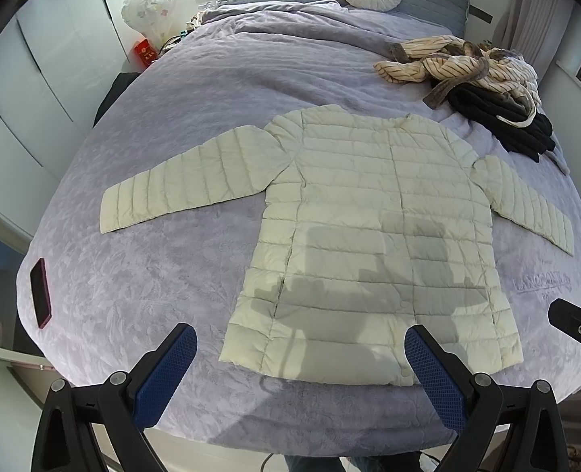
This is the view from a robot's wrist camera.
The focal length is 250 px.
Operator: Do you see a cream quilted puffer jacket anywhere? True or false?
Robot: true
Operator: Is there a lavender bedspread in view? True or false?
Robot: true
Operator: I want the one farther from the camera, the surface at <192, 368> or the surface at <349, 69>. Reply in plain English.
Robot: Of the surface at <192, 368> and the surface at <349, 69>, the one sitting further away is the surface at <349, 69>.
